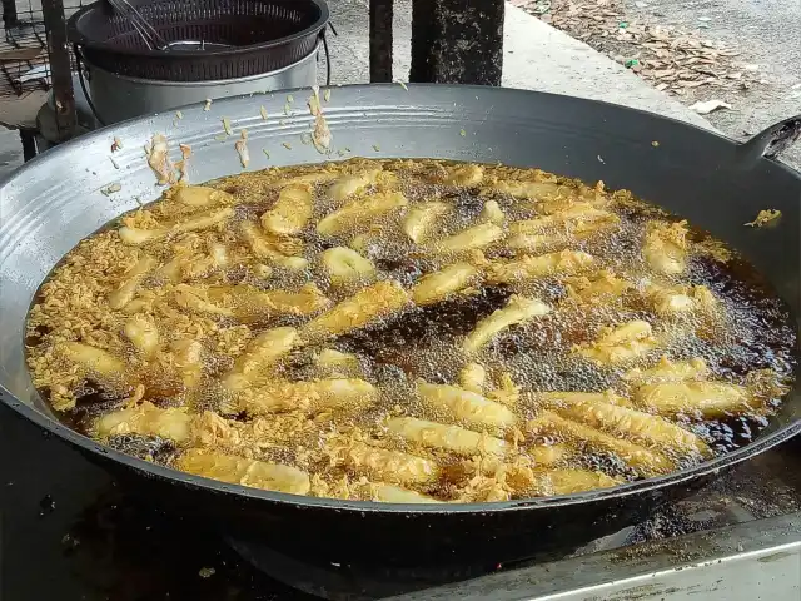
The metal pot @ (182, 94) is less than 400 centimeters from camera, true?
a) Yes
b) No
a
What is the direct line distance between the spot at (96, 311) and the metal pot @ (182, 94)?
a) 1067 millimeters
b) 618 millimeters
b
